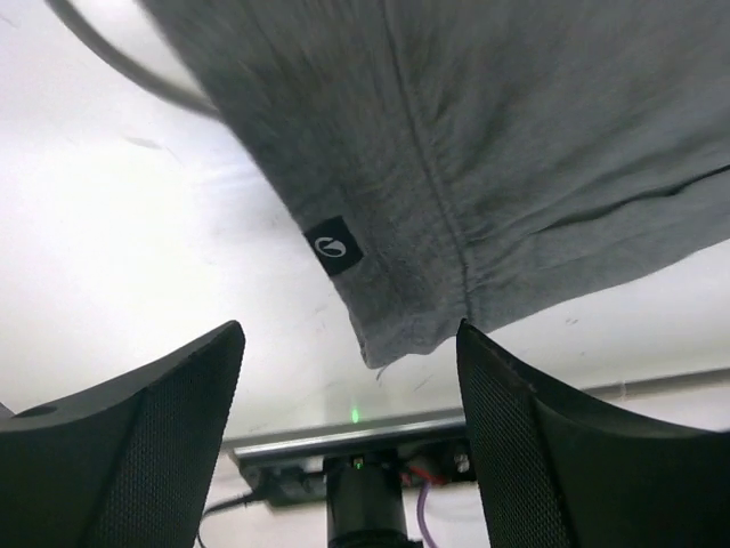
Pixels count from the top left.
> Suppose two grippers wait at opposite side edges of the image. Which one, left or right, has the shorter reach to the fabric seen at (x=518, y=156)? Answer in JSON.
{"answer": "right"}
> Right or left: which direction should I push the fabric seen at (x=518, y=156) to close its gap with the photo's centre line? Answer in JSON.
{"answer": "left"}
